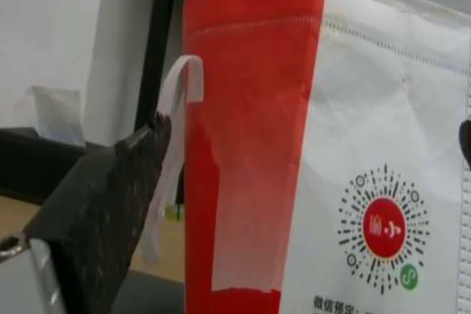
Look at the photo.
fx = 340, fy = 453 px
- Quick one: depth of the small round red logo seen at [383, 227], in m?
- About 0.170 metres from the camera.
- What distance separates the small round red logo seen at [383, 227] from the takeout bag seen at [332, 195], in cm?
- Somewhere around 2.8 centimetres.
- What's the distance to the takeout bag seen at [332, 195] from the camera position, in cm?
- The depth is 17.1 centimetres.
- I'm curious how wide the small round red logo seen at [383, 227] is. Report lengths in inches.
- Looks like 0.9 inches.
